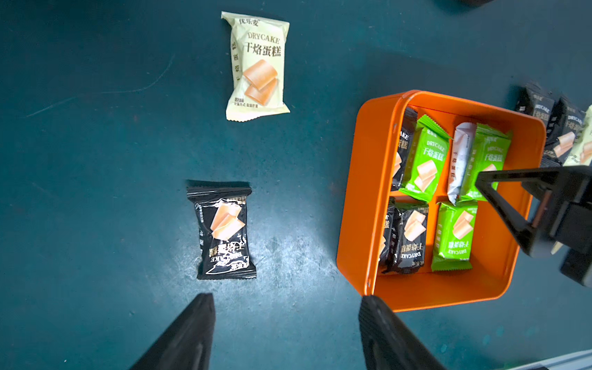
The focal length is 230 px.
The depth of the spot at pixel [496, 45] is 27.0 cm.
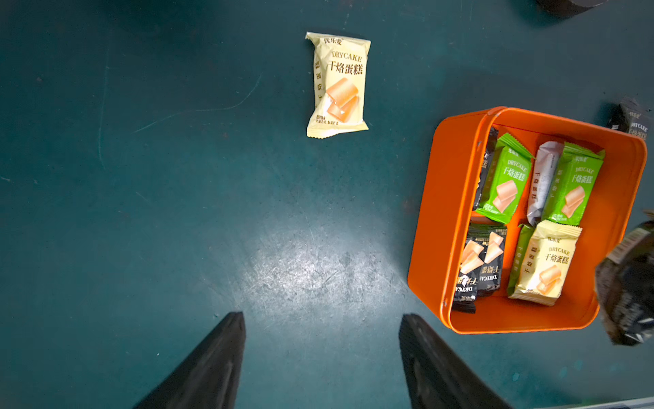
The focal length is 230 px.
The depth of the spot at pixel [103, 54] is 16.7 cm.
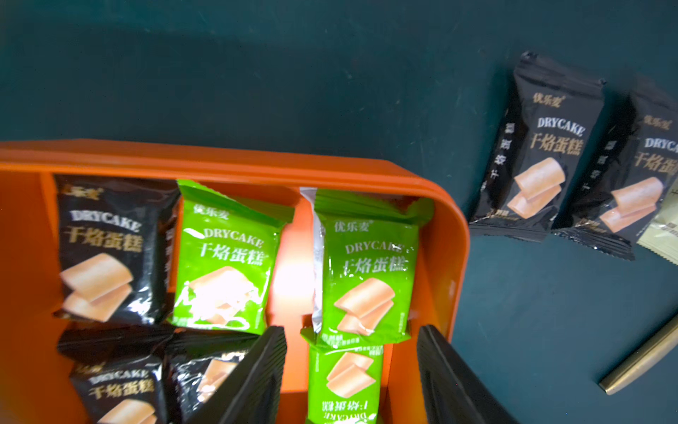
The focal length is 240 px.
The depth of the spot at pixel [396, 327] is 12.5 cm.
